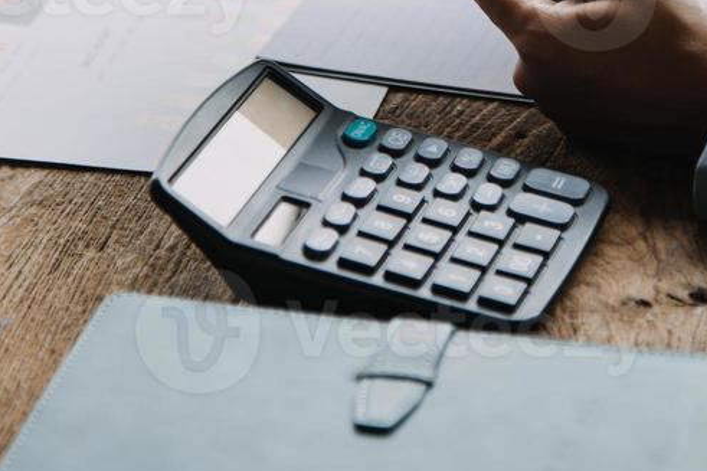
### Does the spot at (346,366) or the spot at (10,100) sit farther from the camera?
The spot at (10,100).

### Estimate the distance from the camera to the calculator. (Unit: inches)
Approx. 29.0 in.

### The spot at (189,392) is how far from the camera (inches)?
Approx. 25.7 in.

### Along the viewing direction, how far away is the spot at (125,251) (inches)?
Approx. 29.4 in.

